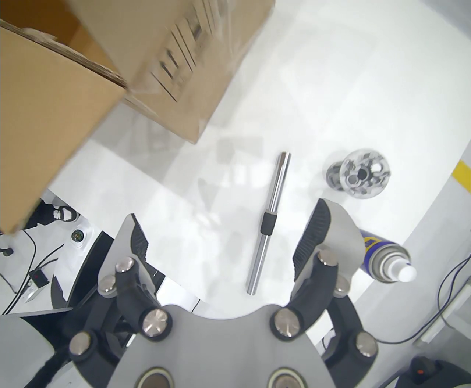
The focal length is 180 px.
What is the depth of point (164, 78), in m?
0.13
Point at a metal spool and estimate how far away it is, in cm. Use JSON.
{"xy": [359, 172], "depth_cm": 20.6}
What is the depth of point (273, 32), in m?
0.25
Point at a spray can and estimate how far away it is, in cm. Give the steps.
Pixel: (386, 259)
Edge pixels: (377, 280), (392, 242)
Size in the image = sqrt((392 - 377)^2 + (280 - 242)^2) = 41 px
True size: about 4.2 cm
Depth = focal length * true size / size in the image = 180 * 4.2 / 41 = 18.4 cm
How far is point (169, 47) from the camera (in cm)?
11.8
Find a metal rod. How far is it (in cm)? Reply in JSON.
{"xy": [268, 224], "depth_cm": 26.5}
